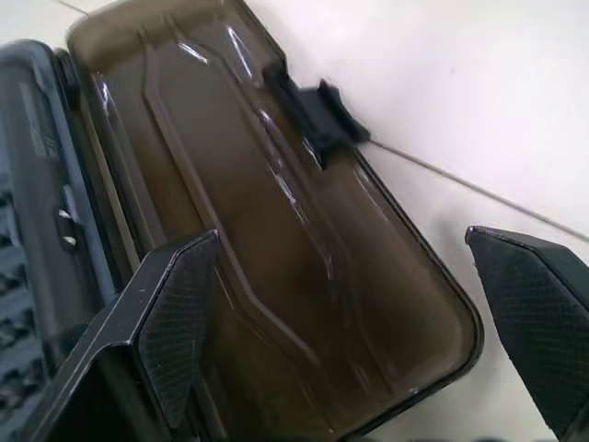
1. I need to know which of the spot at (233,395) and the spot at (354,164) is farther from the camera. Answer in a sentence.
Comparing how far the spot at (233,395) and the spot at (354,164) are from the camera, the farther is the spot at (354,164).
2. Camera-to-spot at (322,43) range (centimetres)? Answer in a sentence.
The depth at the spot at (322,43) is 17 cm.
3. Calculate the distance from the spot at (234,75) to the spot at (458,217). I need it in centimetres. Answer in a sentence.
The spot at (234,75) and the spot at (458,217) are 11 cm apart.
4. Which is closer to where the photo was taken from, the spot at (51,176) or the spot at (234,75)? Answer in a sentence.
In this photo, of the spot at (51,176) and the spot at (234,75), the one closer to the camera is the spot at (51,176).
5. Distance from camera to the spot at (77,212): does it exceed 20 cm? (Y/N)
N
